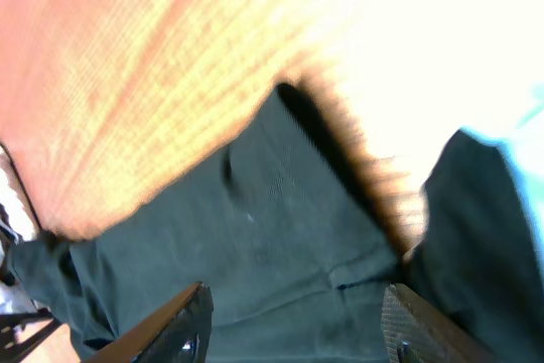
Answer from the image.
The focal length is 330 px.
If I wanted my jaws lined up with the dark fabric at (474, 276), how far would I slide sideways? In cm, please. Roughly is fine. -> Right by 7 cm
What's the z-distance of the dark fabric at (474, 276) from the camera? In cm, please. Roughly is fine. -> Approximately 12 cm
